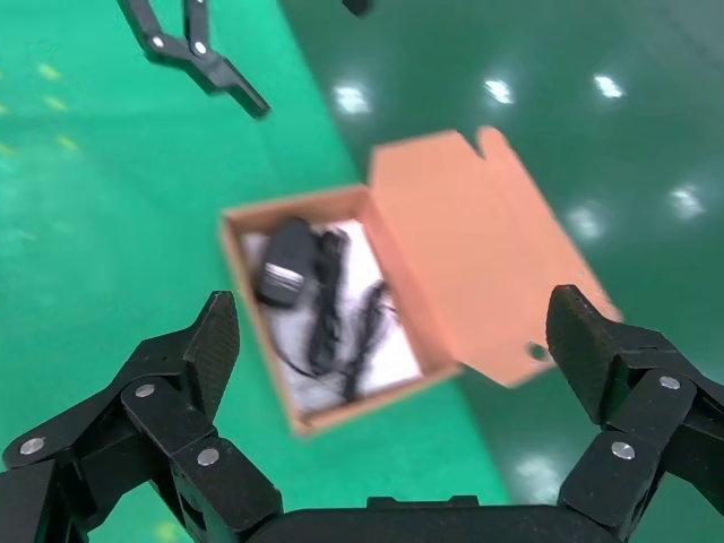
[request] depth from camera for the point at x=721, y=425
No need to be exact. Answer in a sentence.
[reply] I'd estimate 9cm.
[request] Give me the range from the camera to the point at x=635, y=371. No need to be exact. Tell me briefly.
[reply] 11cm, roughly.
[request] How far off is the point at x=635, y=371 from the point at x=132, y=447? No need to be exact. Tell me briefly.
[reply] Estimated: 11cm.
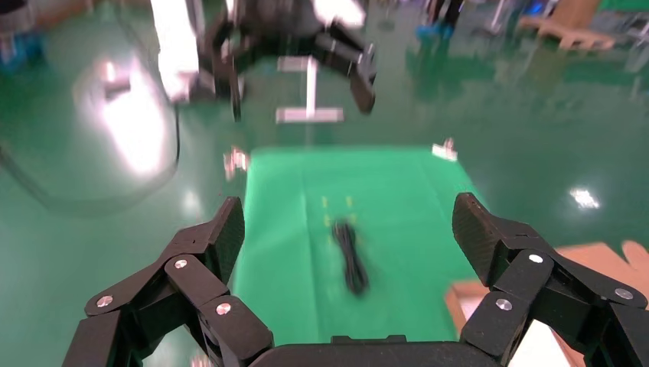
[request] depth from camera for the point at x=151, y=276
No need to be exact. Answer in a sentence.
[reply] I'd estimate 10cm.
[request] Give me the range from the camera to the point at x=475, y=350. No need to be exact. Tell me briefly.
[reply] 7cm, roughly.
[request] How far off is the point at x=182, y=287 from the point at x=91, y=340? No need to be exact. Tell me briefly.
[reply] Estimated: 2cm.
